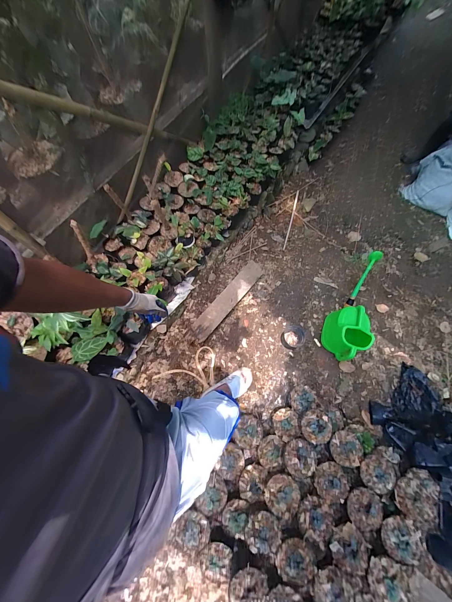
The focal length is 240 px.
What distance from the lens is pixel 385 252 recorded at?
5.533 ft

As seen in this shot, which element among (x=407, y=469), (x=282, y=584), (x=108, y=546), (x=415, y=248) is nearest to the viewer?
(x=108, y=546)

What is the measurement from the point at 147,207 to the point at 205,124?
0.720m

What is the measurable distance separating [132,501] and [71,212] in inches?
58.39

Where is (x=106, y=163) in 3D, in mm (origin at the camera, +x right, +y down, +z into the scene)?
(-688, -790, 1366)

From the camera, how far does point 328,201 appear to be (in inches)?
70.55

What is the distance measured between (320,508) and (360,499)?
16.0 centimetres

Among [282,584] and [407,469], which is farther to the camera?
[407,469]

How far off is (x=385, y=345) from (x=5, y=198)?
6.949ft

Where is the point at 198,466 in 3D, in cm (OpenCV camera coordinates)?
(-6.1, 37.3, 53.4)

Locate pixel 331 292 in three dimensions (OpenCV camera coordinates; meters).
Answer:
(0.654, -0.051, 1.471)

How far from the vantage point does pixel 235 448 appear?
1091mm

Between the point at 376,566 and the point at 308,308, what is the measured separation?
1.081 m

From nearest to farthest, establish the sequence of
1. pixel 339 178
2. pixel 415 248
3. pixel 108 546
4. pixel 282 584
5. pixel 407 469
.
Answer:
1. pixel 108 546
2. pixel 282 584
3. pixel 407 469
4. pixel 415 248
5. pixel 339 178

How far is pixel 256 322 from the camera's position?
4.677 ft

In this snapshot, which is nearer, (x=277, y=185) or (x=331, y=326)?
(x=331, y=326)

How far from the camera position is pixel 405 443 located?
3.639 ft

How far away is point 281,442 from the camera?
1.099 meters

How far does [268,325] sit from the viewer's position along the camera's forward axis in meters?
1.411

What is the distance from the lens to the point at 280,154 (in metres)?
1.787

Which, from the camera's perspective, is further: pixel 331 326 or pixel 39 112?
pixel 331 326

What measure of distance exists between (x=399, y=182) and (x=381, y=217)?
352 mm

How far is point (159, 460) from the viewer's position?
0.457 metres
